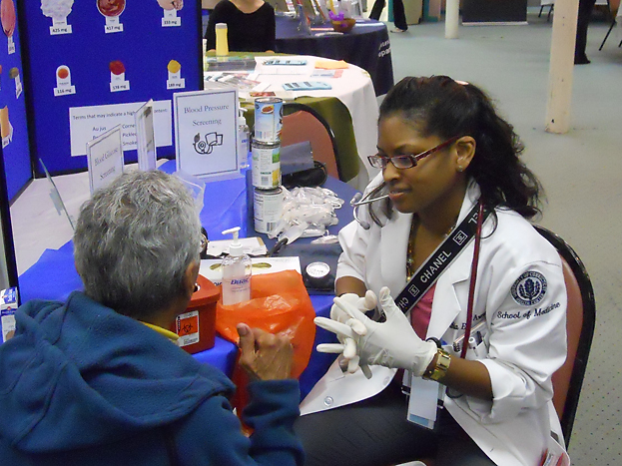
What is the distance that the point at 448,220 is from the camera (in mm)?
1554

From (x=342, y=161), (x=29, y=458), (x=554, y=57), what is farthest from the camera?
(x=554, y=57)

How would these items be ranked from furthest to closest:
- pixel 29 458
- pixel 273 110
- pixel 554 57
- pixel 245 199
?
pixel 554 57 → pixel 245 199 → pixel 273 110 → pixel 29 458

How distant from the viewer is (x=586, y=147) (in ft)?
17.5

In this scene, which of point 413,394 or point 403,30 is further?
point 403,30

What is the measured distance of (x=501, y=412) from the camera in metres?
1.34

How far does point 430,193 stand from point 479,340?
32cm

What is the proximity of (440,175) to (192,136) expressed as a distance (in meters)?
1.05

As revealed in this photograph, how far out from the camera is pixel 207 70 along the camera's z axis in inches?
161

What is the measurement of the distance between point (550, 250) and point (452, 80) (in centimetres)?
43

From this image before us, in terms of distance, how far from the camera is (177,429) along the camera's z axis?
0.88 meters

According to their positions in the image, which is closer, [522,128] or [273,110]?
[273,110]

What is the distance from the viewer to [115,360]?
2.86 feet

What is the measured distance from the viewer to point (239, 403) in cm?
150

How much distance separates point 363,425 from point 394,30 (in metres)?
10.9

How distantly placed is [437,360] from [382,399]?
285 millimetres

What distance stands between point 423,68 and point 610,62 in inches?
96.0

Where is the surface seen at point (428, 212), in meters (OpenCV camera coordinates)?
(0.27, -0.05, 1.58)

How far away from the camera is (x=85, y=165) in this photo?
2389 mm

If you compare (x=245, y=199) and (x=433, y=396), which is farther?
(x=245, y=199)

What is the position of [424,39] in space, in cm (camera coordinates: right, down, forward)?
(176, -300, 1076)

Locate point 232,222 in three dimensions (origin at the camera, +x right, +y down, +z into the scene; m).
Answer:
(-0.23, -0.03, 2.03)

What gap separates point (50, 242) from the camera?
6.10 feet
